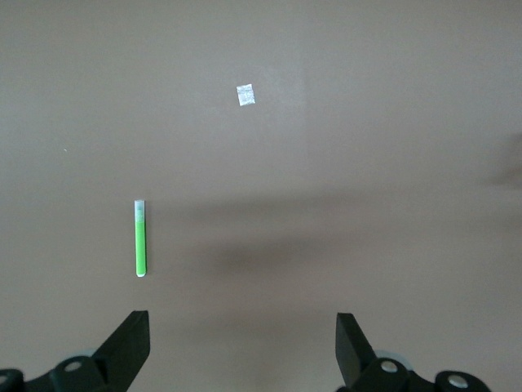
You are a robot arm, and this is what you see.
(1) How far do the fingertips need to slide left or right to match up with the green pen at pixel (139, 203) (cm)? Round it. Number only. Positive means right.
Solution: -20
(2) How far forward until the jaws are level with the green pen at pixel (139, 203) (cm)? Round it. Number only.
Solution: 36
